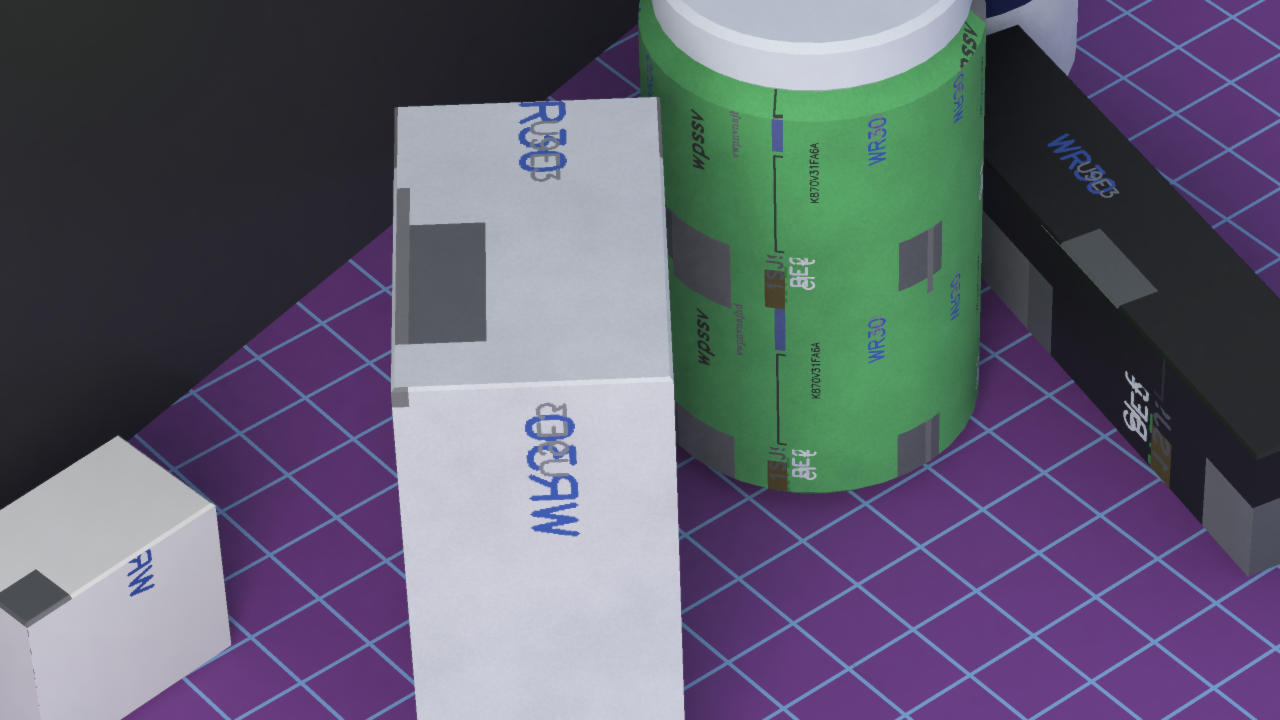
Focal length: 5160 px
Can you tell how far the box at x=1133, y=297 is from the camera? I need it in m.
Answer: 1.34
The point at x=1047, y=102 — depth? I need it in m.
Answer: 1.40
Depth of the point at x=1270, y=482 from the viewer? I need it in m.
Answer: 1.30
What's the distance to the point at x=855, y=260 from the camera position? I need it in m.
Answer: 1.29
